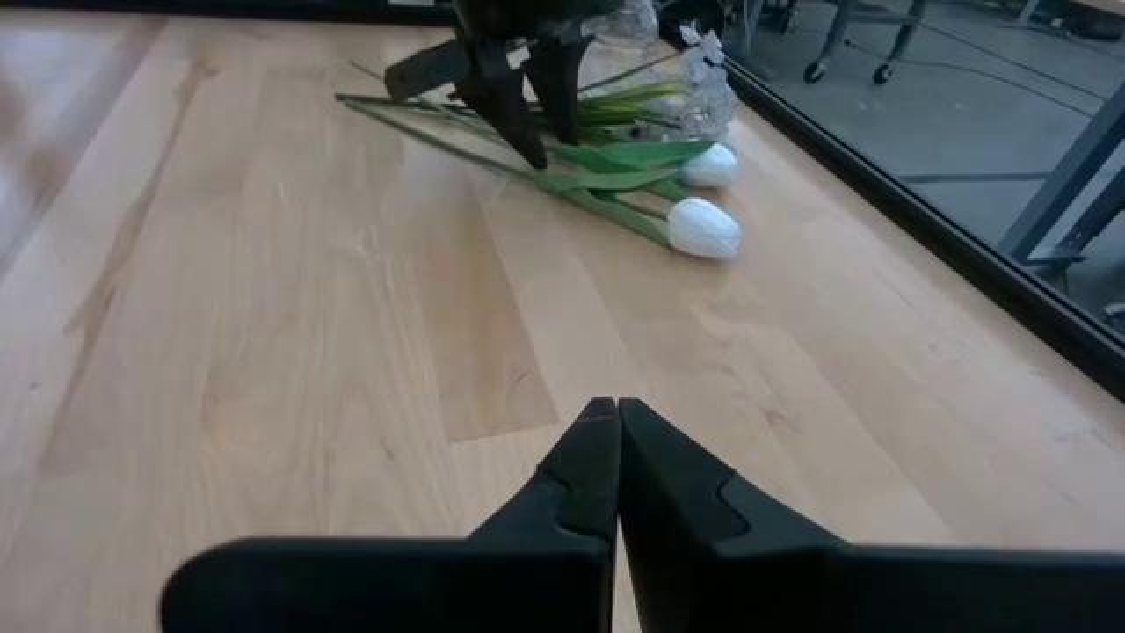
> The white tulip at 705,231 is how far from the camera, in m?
The white tulip at 705,231 sits about 0.335 metres away.
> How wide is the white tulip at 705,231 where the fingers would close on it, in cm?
Probably around 4.4 centimetres.
